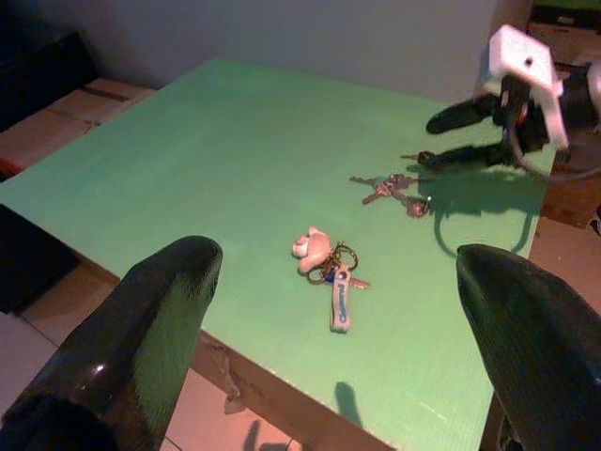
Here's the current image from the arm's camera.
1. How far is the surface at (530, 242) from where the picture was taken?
386 mm
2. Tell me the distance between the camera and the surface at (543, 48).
283 mm
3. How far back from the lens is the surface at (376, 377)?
305 mm
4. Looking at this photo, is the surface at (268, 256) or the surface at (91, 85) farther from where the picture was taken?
The surface at (91, 85)
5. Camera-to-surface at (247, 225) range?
423 mm
